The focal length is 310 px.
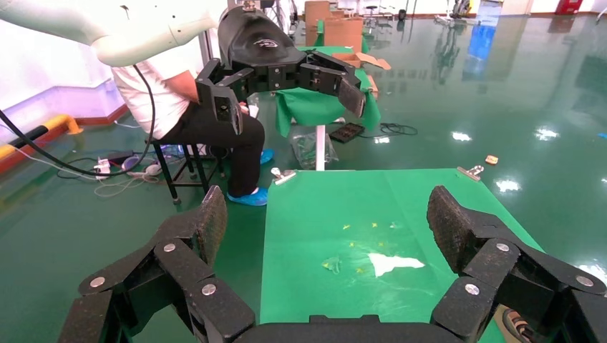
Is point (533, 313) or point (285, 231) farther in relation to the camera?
point (285, 231)

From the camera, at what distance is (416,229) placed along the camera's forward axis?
0.713 meters

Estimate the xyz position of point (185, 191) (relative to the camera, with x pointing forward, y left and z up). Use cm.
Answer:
(218.0, 83.8, -11.8)

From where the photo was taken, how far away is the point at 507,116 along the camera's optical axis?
2973 millimetres

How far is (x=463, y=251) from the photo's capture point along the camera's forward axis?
11.4cm

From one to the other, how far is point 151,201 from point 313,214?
67.38 inches

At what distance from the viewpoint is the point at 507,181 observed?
2.157 metres

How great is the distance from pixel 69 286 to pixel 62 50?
2076mm

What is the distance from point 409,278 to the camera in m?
0.601

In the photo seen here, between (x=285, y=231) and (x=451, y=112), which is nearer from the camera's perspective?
(x=285, y=231)

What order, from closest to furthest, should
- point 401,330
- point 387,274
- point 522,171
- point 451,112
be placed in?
point 401,330
point 387,274
point 522,171
point 451,112

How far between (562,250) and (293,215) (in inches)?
67.00

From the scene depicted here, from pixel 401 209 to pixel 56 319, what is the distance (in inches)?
64.06

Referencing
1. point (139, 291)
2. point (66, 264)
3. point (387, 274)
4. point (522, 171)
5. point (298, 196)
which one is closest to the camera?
point (139, 291)

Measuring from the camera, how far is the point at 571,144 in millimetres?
2525

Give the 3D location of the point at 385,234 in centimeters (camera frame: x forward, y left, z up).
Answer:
(69.9, -17.9, -13.4)

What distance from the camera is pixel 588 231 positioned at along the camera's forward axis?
69.37 inches

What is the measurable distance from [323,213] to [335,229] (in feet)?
0.204

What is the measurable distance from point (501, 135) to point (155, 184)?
2837mm

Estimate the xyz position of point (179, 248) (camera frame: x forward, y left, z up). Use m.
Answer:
(0.097, 0.039, -0.023)

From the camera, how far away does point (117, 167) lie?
2364 mm

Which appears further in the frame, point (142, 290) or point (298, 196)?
point (298, 196)

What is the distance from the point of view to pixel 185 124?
130.7 centimetres
